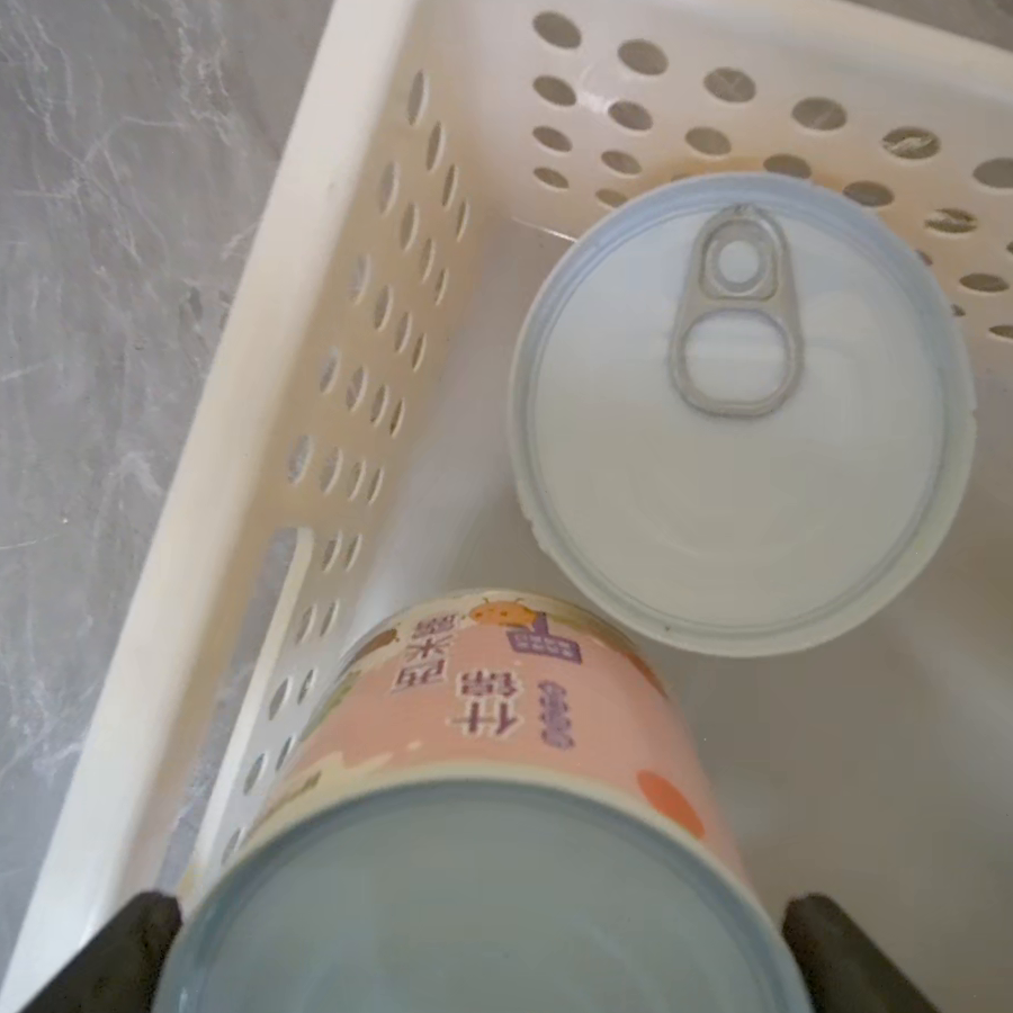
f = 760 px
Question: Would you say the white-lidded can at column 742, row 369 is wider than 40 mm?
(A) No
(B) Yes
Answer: (B) Yes

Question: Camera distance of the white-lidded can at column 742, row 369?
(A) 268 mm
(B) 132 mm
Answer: (B) 132 mm

